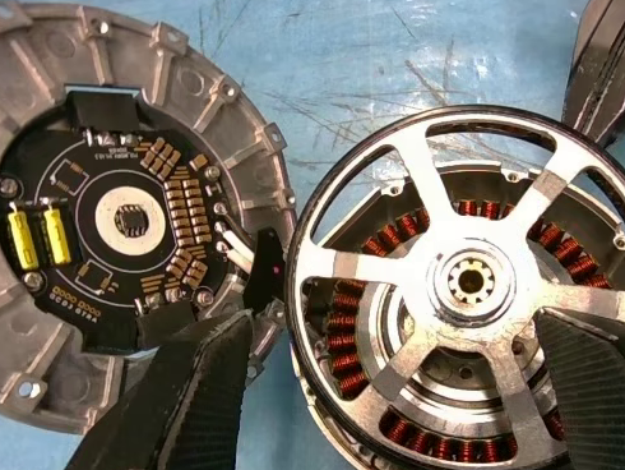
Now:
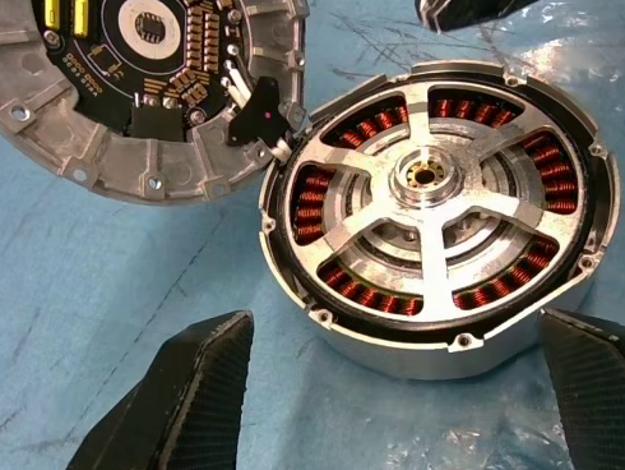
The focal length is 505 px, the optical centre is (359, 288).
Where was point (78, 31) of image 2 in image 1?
[59, 259]
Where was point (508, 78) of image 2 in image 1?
[507, 173]
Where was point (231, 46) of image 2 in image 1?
[216, 206]
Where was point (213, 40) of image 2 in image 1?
[199, 208]
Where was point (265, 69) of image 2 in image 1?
[260, 221]
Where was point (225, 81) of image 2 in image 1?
[220, 245]
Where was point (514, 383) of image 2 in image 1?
out of view
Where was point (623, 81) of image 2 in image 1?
hidden
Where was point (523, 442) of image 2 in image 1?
out of view
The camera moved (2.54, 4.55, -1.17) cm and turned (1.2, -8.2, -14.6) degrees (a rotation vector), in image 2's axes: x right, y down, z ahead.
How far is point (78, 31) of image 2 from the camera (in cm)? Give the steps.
In image 1: (59, 259)
Lens distortion: too large to triangulate
Estimated depth: about 11.9 cm
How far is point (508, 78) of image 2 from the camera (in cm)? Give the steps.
In image 1: (507, 173)
Lens distortion: small
Corrected for the turn = (507, 173) rotated by (-1.2, 8.2, 14.6) degrees = (613, 230)
Parallax in y = 230 - 78 = 152 px
Pixels from centre = 230 - 288 = -58 px
Depth = (focal length * move down - pixels from centre * move ahead) / parallax = (505 * 4.55 - (-58) * (-1.17)) / 152 = (2297.75 - 67.86) / 152 = 2229.89 / 152 = 14.7 cm
